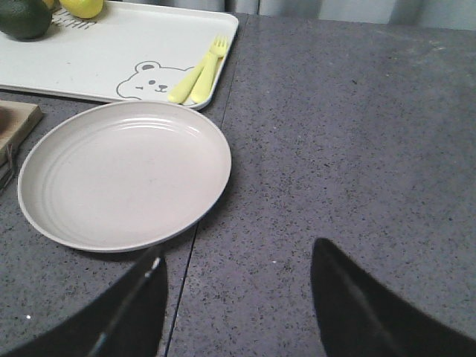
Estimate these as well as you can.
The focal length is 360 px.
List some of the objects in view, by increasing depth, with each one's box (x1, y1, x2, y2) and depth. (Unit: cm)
white oval plate: [18, 101, 231, 252]; 37.8 cm
yellow plastic utensil: [190, 36, 228, 103]; 47.8 cm
yellow plastic utensil: [167, 55, 208, 103]; 47.8 cm
green avocado: [0, 0, 52, 39]; 52.8 cm
white tray: [0, 1, 239, 102]; 56.4 cm

